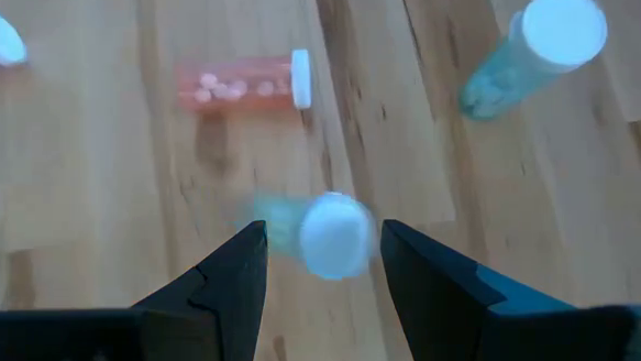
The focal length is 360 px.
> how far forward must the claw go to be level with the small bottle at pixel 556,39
Approximately 2.6 centimetres
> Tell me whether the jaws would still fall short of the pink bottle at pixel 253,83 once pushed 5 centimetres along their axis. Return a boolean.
True
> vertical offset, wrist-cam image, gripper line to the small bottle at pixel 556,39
Up: 5.6 centimetres
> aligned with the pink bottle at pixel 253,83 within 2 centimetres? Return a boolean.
False
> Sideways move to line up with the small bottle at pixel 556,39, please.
Right: 7.3 centimetres
